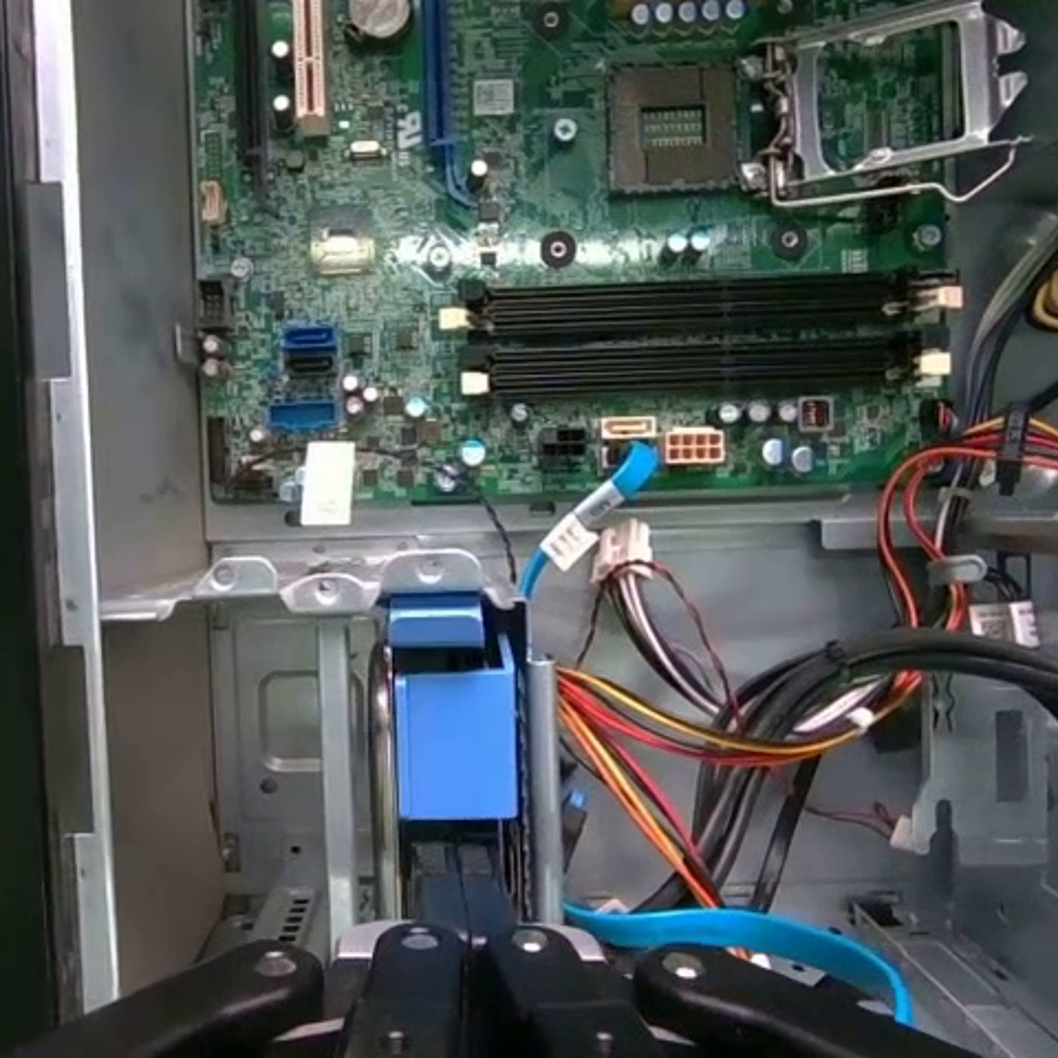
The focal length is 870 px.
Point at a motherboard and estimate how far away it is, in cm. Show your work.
Pixel: (501, 252)
Endpoints: (199, 251), (946, 251)
Span in pixels = 946 - 199 = 747 px
Actual span ≈ 24.6 cm
Distance from the camera = focal length * actual span / span in pixels = 870 * 24.6 / 747 = 28.7 cm
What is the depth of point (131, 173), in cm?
23.8
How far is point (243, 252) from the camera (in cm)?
29.2
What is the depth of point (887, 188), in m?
0.268
